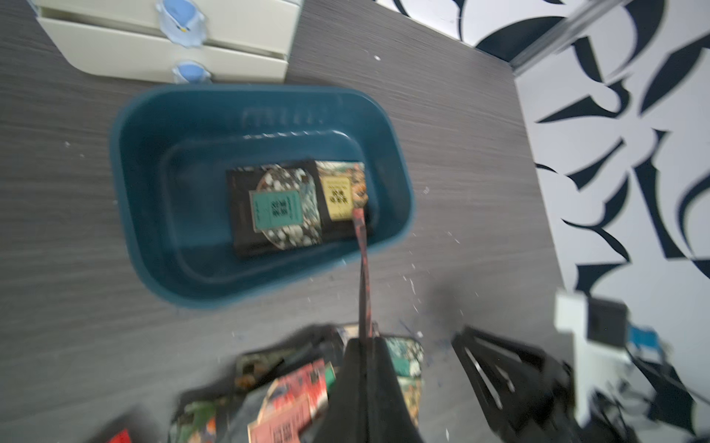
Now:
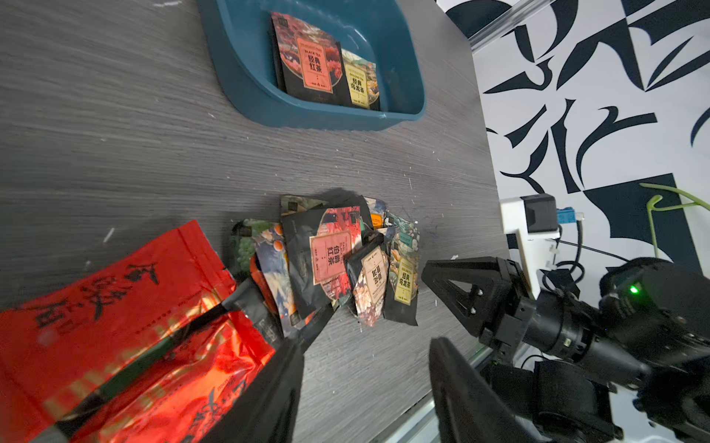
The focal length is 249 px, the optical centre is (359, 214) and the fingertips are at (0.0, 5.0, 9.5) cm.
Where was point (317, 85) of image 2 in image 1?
[281, 229]
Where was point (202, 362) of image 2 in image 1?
out of view
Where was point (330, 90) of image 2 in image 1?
[299, 224]
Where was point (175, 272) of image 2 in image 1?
out of view
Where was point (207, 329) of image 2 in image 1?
out of view
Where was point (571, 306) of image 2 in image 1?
out of view
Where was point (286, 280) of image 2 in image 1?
out of view
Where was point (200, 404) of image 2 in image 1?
out of view
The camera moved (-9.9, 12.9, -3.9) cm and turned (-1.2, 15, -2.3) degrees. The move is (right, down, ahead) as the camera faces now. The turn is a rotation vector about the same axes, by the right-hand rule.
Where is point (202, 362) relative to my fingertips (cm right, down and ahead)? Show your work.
Same point in image 1: out of view, so can't triangulate
Estimated depth ≈ 15.0 cm
Right of the camera ≈ -9.5 cm
Down from the camera ≈ 8.4 cm
Offset = (right, down, depth) - fingertips = (-9.5, 8.4, 15.0) - (0.0, 5.0, 9.5) = (-9.5, 3.4, 5.5) cm
Between the fingers? no
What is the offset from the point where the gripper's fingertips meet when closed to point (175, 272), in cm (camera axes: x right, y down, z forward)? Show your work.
Same point in image 1: out of view, so can't triangulate
Estimated depth ≈ 15.4 cm
Right of the camera ≈ -11.4 cm
Down from the camera ≈ 3.4 cm
Offset = (right, down, depth) - fingertips = (-11.4, 3.4, 15.4) - (0.0, 5.0, 9.5) = (-11.4, -1.6, 5.9) cm
Between the fingers? no
